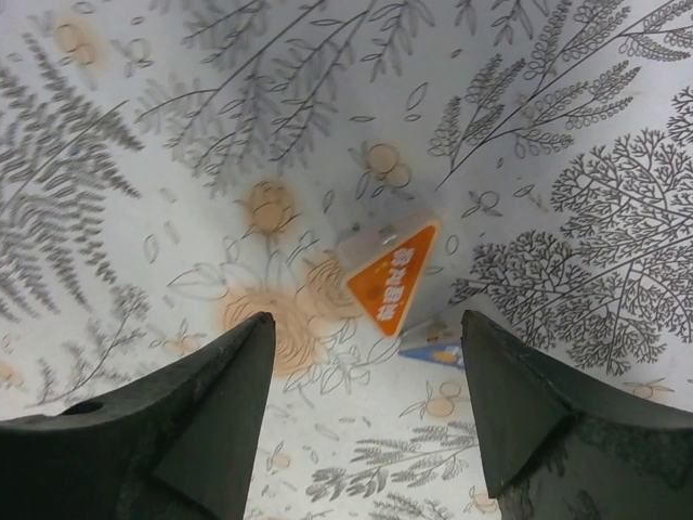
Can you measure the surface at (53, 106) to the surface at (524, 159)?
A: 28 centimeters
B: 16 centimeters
B
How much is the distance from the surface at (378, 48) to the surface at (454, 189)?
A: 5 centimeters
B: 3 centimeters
A
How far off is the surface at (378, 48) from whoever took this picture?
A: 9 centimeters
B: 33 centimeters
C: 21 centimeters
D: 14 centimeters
D
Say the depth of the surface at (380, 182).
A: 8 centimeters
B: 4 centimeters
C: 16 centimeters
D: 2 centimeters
C
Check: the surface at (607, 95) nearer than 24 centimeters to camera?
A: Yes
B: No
A
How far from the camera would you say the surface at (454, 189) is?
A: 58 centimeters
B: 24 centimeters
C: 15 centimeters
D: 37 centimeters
C
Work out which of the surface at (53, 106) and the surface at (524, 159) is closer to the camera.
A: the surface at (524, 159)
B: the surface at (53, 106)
A
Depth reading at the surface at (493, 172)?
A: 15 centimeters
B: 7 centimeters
A
